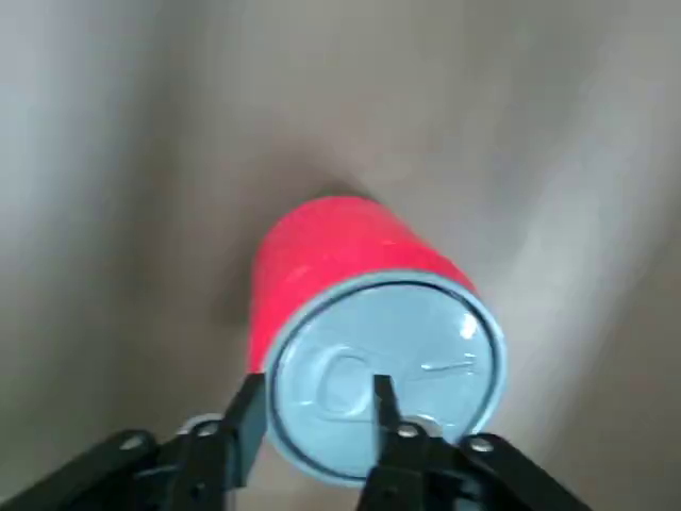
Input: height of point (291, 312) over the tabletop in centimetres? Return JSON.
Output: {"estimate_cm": 19.6}
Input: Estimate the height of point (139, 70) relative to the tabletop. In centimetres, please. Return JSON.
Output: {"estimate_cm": 0.0}
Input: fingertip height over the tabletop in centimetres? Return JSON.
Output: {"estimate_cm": 29.2}
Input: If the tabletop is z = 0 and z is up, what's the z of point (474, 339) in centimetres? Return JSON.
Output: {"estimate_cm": 20.6}
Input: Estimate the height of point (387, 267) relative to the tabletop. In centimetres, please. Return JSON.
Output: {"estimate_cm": 19.4}
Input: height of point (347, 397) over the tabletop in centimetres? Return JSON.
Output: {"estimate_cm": 20.7}
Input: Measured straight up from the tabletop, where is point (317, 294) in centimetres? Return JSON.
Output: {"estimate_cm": 19.7}
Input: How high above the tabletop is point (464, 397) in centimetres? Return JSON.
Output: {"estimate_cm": 20.8}
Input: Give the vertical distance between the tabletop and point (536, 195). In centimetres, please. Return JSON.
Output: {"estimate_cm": 0.0}
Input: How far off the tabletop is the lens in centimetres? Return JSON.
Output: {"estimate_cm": 42.4}
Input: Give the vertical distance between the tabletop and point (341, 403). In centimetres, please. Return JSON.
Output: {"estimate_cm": 20.7}
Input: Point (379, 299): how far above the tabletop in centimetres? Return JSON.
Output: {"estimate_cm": 20.3}
